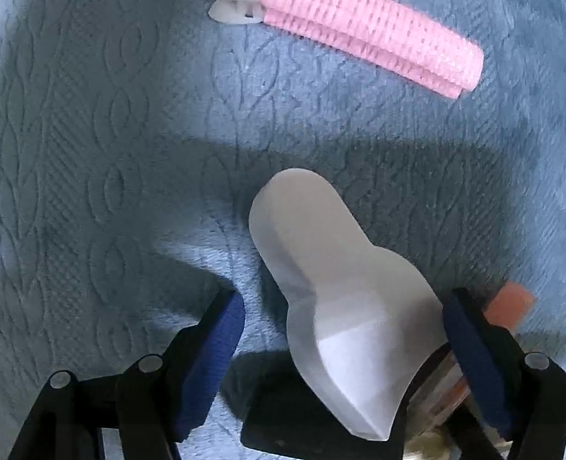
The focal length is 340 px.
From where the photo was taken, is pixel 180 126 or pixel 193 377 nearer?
pixel 193 377

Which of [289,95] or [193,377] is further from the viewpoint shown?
[289,95]

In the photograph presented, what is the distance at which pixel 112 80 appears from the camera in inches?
4.24

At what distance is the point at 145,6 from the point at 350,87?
89 mm

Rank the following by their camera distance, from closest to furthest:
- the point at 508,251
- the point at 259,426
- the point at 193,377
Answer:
the point at 193,377 → the point at 259,426 → the point at 508,251

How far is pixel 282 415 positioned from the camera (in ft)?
0.35

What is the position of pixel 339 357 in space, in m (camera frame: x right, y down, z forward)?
(0.015, 0.036, 0.091)

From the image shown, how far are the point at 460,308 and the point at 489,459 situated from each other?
0.251 ft

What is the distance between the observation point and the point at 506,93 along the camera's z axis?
12.2cm

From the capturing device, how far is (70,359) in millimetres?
116

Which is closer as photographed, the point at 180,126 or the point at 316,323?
the point at 316,323

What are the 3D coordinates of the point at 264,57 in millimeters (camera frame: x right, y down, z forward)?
(-9, -61, 112)

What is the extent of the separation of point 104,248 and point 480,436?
0.17 metres

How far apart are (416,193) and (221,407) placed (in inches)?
4.52

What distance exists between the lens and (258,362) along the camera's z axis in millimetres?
123

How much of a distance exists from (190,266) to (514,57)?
170 millimetres

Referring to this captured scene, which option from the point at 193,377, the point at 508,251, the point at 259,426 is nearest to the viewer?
the point at 193,377

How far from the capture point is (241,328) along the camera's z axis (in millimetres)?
118

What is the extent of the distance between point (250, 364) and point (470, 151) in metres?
0.12

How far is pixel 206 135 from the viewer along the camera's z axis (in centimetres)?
11.3

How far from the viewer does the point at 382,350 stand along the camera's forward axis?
3.74 inches

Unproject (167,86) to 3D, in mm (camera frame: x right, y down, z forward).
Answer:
(-43, -50, 110)

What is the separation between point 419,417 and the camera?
0.354ft
